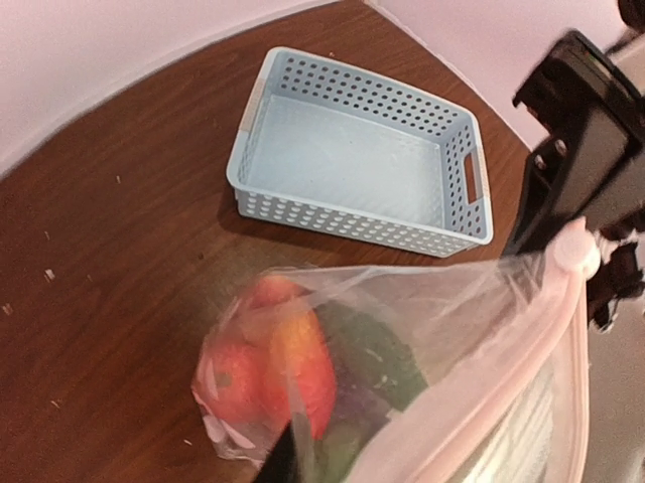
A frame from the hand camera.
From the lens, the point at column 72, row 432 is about 24 cm away.
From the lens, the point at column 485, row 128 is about 56 cm away.
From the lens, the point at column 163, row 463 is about 27 cm away.
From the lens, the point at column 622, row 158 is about 10 cm away.
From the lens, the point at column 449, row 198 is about 44 cm away.
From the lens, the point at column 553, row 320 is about 8 cm away.
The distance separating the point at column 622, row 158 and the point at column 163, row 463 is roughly 41 cm.
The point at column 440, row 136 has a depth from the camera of 47 cm.
